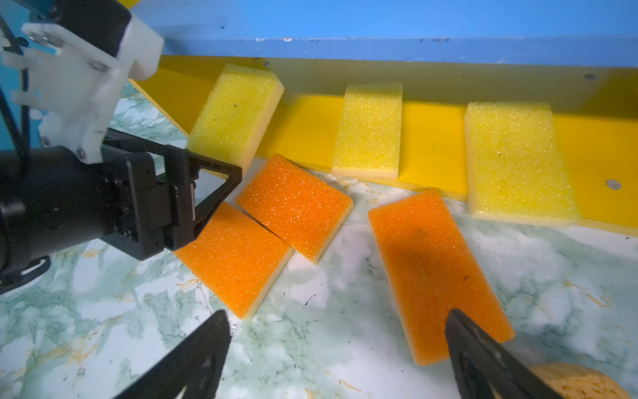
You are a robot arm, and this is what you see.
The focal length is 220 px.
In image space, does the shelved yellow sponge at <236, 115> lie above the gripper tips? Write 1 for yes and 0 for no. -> 1
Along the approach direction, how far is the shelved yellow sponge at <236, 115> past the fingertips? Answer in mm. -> 183 mm
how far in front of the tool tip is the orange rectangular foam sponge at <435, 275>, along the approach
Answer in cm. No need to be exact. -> 7 cm
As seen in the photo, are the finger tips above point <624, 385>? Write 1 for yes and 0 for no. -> 1
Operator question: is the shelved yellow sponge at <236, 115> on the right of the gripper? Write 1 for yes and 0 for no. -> 0
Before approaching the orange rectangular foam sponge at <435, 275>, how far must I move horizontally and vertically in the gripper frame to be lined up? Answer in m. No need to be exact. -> right 0.08 m, then down 0.05 m
